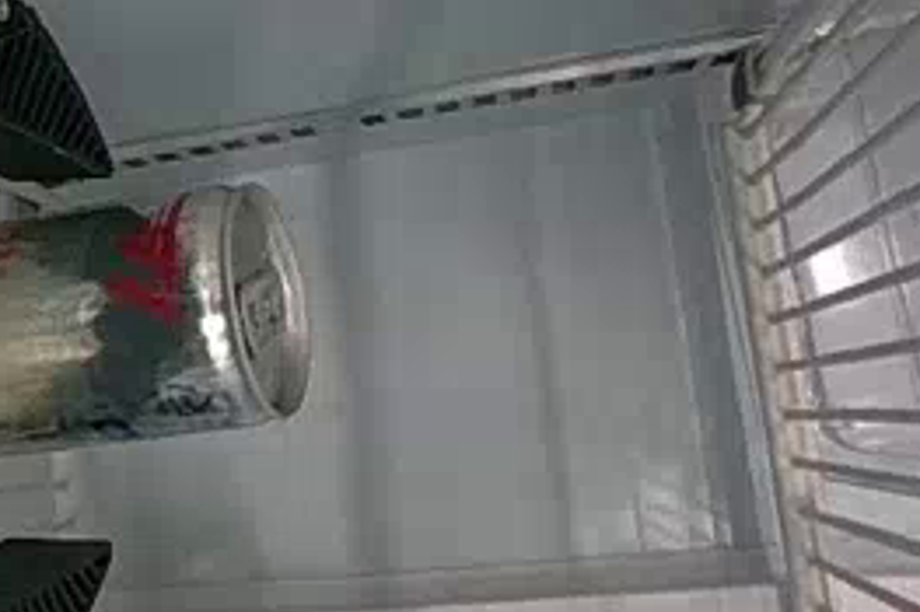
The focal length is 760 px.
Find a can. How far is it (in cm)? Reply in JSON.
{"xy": [96, 326], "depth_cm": 14.8}
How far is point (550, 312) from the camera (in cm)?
30.3
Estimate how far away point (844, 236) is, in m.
0.204
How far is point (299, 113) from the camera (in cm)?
28.1
